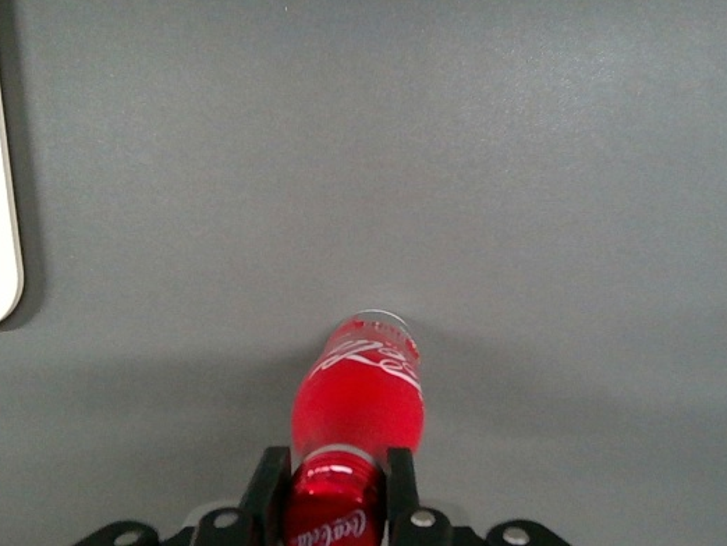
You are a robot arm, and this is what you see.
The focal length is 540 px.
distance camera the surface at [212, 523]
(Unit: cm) 10.5 cm
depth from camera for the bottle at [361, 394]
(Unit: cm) 18.0 cm
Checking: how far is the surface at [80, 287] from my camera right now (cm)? 31.7 cm
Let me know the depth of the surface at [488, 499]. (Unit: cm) 32.3 cm
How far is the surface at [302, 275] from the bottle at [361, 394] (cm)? 14.3 cm
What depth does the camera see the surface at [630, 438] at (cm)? 31.7 cm
